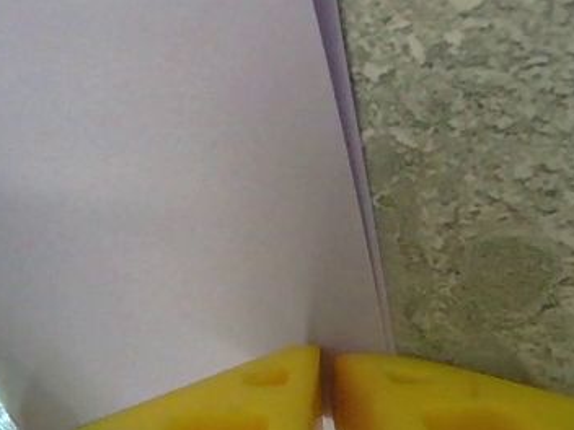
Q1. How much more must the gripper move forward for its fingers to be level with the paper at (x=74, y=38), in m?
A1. Approx. 0.02 m.

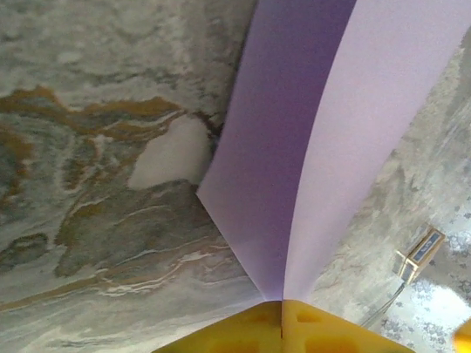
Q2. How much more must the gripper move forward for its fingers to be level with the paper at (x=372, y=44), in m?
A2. Approx. 0.04 m.

